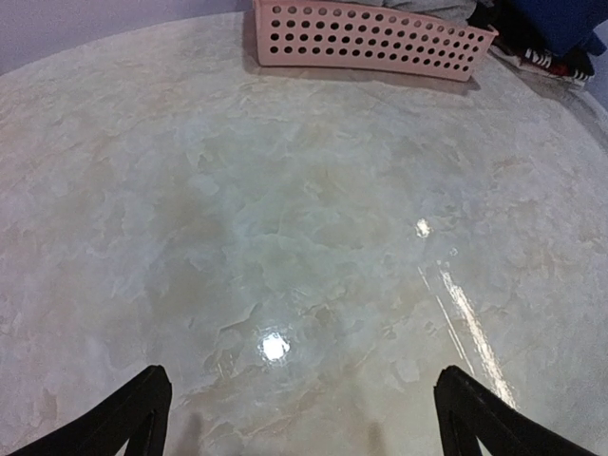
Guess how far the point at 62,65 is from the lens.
Depth: 31.9 centimeters.
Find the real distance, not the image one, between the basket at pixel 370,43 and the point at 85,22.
I'd say 41.8 centimeters.
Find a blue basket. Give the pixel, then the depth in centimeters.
I can't spot any blue basket.
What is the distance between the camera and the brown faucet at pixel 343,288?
I don't see the brown faucet anywhere in the frame.
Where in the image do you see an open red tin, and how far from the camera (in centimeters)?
I can't see the open red tin here.
